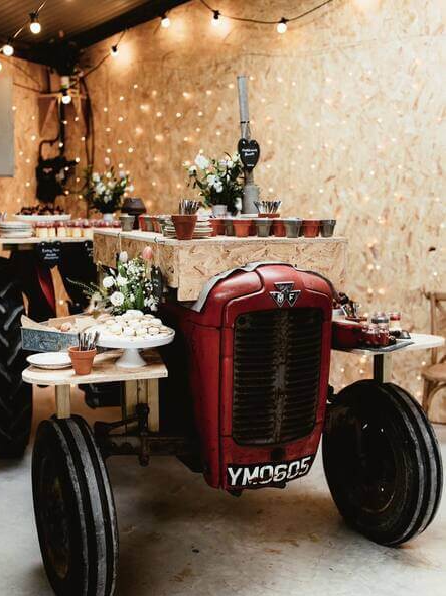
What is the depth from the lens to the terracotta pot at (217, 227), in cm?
356.1
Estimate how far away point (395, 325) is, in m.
3.486
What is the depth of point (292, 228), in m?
3.369
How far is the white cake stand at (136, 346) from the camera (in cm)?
299.4
